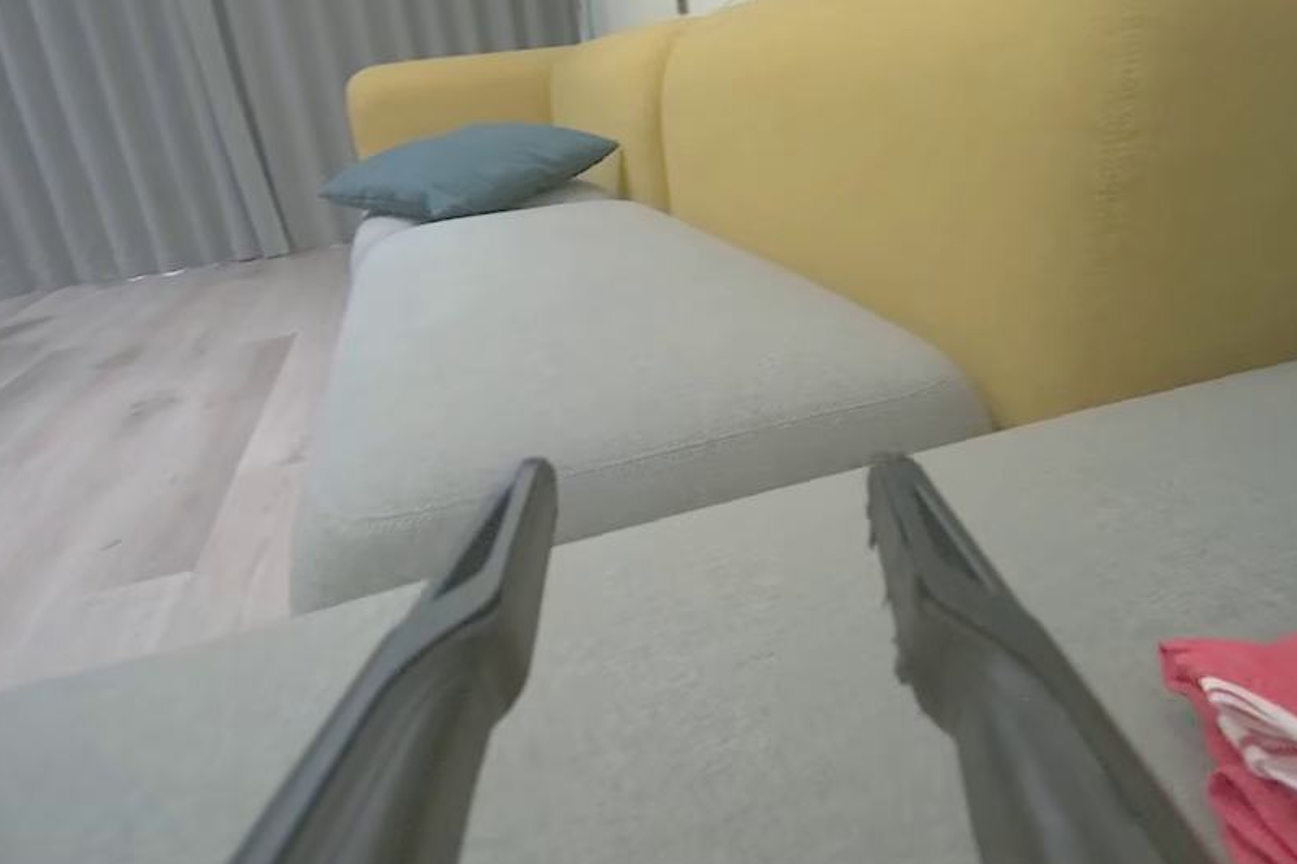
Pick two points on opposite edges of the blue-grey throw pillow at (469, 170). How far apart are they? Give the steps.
Physical size ≈ 65.3 cm
Edges: (320, 193), (617, 148)
Size in the image = √((617 - 320)² + (193 - 148)²) = 300 px
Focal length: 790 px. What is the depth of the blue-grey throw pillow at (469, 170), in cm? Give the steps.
Distance from the camera = focal length · physical size / size in the image = 790 · 65.3 / 300 = 172.0 cm
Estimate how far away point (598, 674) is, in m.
0.304
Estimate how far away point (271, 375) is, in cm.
185.2
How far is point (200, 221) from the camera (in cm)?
319.7
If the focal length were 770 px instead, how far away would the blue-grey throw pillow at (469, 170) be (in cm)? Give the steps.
Distance from the camera = focal length · physical size / size in the image = 770 · 65.3 / 300 = 167.6 cm
